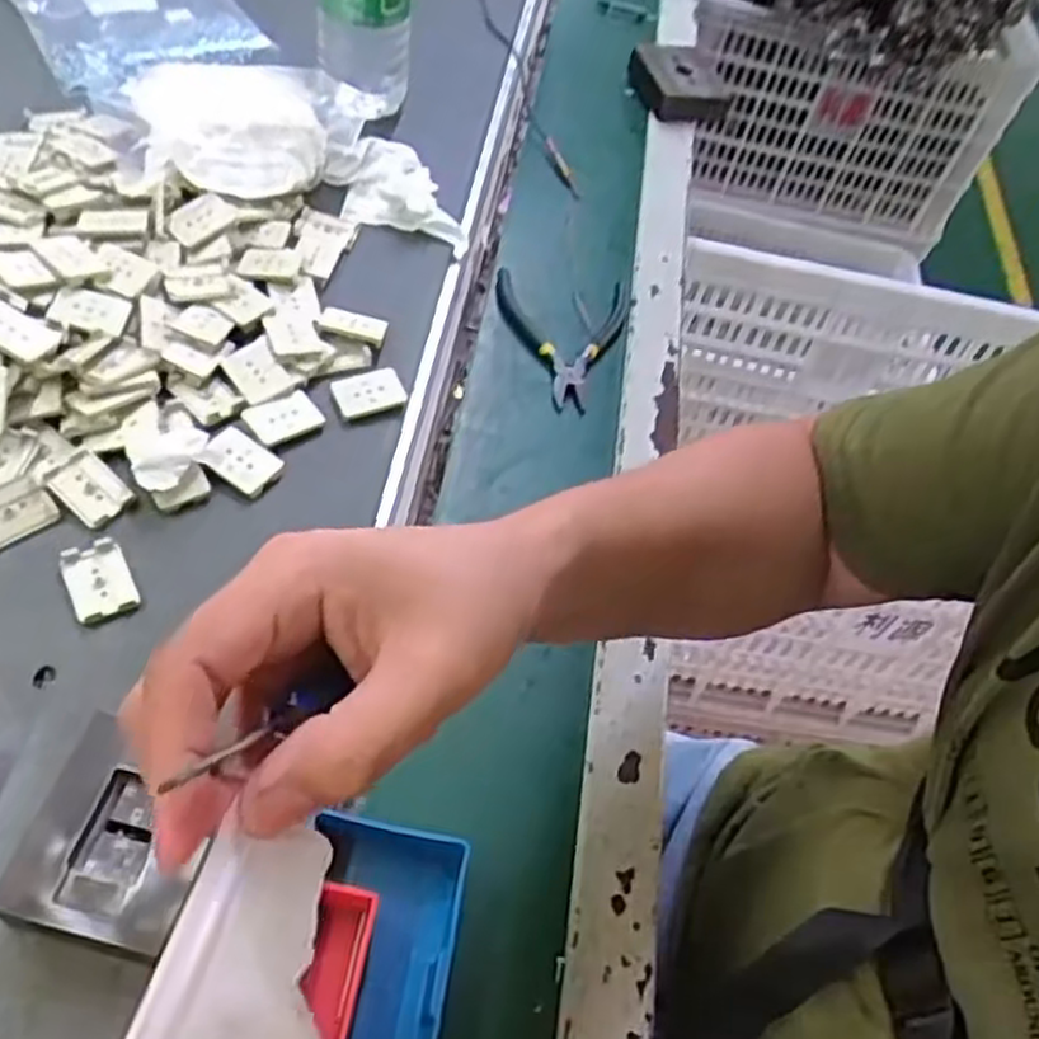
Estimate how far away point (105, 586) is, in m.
0.444
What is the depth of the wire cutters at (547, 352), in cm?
64.6
